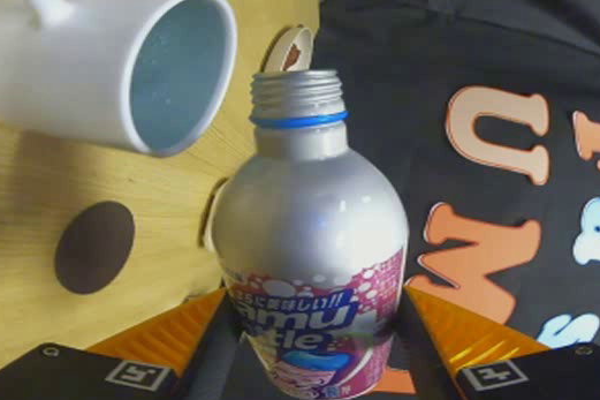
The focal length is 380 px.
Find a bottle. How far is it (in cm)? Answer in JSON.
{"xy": [306, 212], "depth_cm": 10.1}
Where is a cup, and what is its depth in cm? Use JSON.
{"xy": [92, 59], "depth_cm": 9.3}
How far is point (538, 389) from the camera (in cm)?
6.0
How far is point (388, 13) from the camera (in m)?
0.840
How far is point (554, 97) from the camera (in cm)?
84.0
